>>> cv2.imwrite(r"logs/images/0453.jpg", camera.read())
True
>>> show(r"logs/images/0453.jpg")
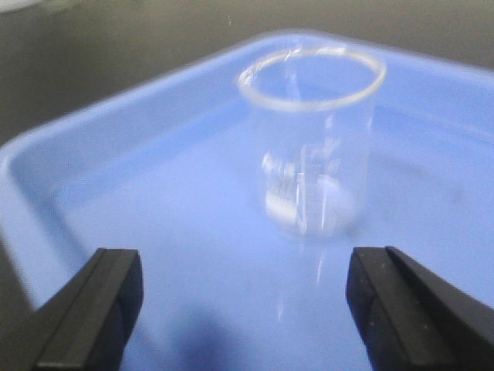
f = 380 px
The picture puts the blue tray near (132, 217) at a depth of 20.9 centimetres.
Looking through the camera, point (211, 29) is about 46.4 centimetres away.
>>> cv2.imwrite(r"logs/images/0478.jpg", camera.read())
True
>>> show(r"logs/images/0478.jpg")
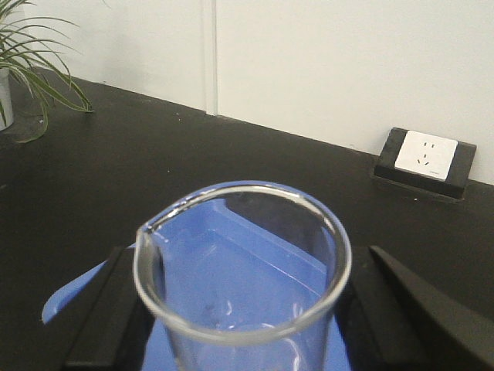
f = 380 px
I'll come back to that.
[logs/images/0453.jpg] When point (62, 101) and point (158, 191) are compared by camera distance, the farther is point (62, 101).
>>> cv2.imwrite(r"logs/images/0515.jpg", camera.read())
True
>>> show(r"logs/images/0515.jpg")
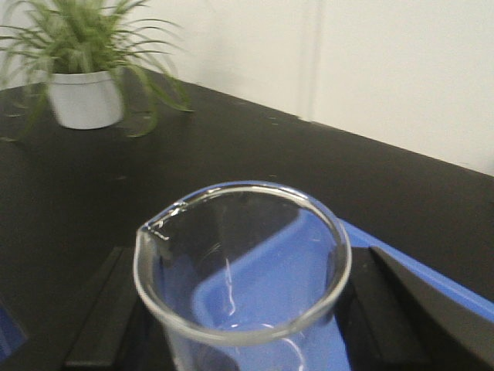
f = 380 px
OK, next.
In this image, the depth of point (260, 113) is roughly 97.5 centimetres.
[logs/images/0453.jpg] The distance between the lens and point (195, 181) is 22.7 centimetres.
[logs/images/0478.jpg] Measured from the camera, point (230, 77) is 89.4 centimetres away.
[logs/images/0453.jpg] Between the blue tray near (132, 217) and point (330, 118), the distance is 12.0 centimetres.
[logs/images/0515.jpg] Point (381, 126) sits 83.7 centimetres from the camera.
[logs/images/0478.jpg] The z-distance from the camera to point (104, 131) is 84.2 centimetres.
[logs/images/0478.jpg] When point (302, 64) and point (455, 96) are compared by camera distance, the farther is point (302, 64).
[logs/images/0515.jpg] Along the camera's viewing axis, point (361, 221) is 59.0 centimetres out.
